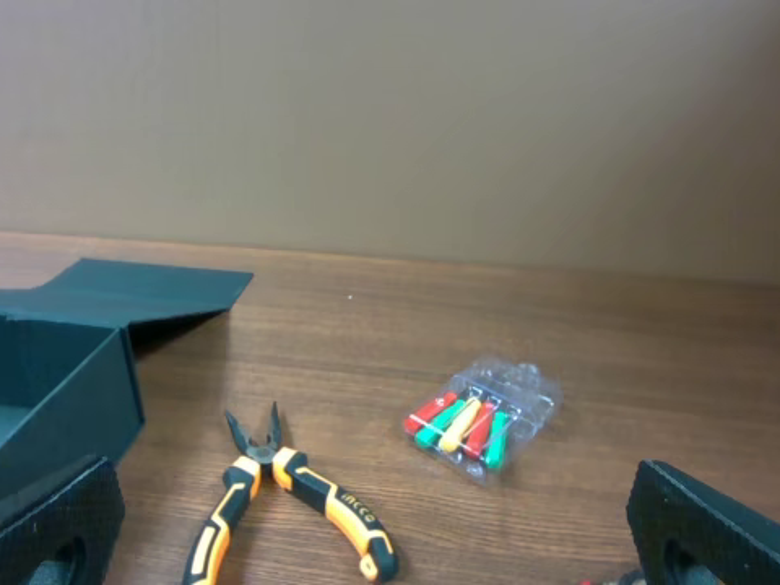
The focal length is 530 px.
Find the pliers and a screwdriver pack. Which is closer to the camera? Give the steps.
Pliers: at (268, 460), depth: about 32.0 cm
Screwdriver pack: at (473, 424), depth: about 35.5 cm
Comparison: 32.0 < 35.5
Answer: pliers
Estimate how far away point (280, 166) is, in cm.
59.7
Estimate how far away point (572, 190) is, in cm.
58.7
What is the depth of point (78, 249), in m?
0.617
